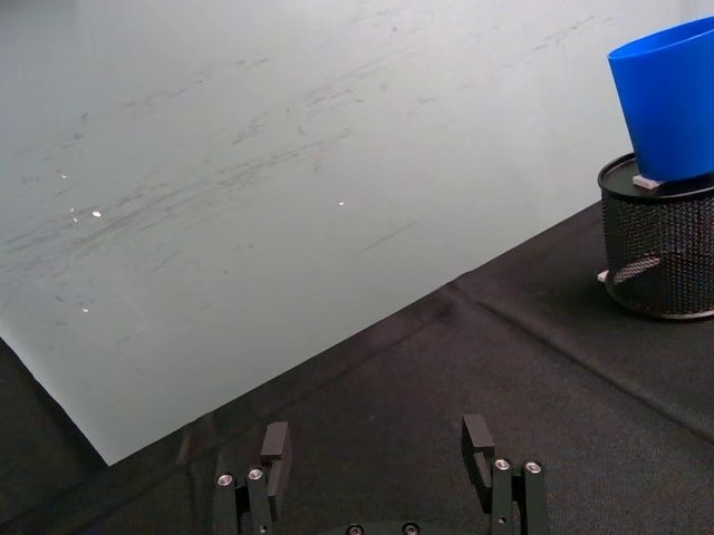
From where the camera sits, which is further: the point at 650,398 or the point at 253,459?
the point at 253,459

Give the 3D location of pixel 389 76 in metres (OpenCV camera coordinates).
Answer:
(0.048, -0.284, 0.675)

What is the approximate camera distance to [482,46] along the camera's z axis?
71.2cm

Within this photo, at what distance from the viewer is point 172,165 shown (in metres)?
0.612

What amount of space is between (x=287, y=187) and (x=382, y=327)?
0.324 meters

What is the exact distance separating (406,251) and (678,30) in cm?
53.5

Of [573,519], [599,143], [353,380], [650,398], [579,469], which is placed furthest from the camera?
[599,143]

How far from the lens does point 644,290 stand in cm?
31.2

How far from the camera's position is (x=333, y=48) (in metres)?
0.637

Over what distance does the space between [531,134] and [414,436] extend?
2.157 ft

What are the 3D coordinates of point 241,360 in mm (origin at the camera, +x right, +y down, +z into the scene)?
(-195, 167, 732)

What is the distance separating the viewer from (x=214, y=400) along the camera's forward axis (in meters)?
0.736

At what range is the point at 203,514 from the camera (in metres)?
0.313

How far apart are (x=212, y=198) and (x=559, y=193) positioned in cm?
63.8

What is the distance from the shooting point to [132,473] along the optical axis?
383 mm

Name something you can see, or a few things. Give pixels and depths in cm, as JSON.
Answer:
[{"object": "blue cup", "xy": [668, 106], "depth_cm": 25.1}]

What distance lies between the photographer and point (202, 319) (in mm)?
689

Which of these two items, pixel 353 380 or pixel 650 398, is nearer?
pixel 650 398
